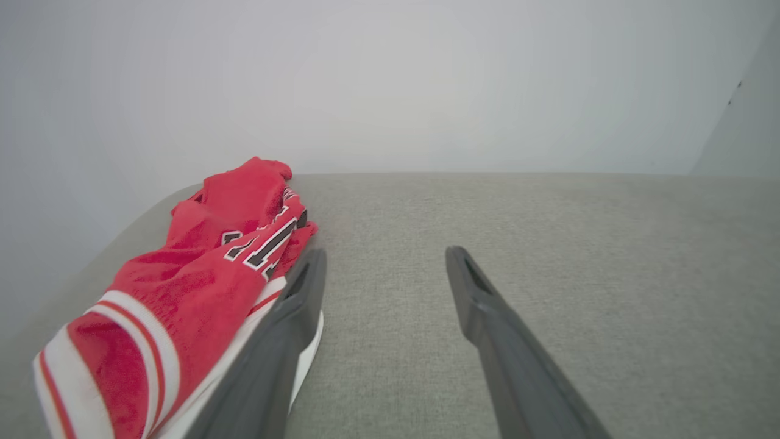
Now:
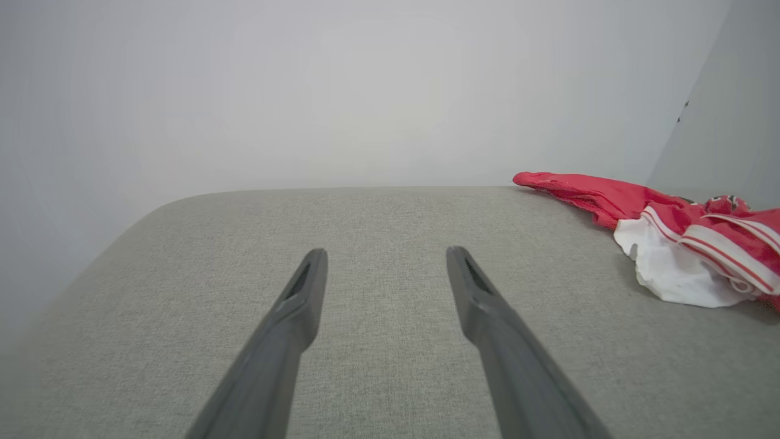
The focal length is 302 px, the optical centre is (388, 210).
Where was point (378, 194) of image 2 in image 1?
[395, 179]
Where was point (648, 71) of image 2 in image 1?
[697, 46]
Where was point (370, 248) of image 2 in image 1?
[384, 236]
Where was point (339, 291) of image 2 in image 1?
[350, 282]
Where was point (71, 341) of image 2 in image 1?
hidden
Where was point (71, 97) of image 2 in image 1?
[91, 82]
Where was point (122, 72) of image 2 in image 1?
[139, 56]
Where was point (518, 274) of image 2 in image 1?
[547, 268]
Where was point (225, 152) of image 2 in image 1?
[241, 136]
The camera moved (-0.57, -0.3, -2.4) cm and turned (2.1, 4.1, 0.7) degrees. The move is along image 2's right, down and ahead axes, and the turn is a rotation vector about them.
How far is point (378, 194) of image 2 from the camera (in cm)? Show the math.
In image 1: (395, 179)
Lens distortion: small
With the camera's turn undone = (395, 179) rotated by (-2.1, -4.1, -0.7) degrees = (373, 190)
Disparity in x = 373 - 378 = -5 px, too small to triangulate
Estimated depth ~ 45.5 cm
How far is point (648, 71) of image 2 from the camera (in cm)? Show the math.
In image 1: (697, 46)
Lens distortion: too large to triangulate
Estimated depth ~ 59.1 cm
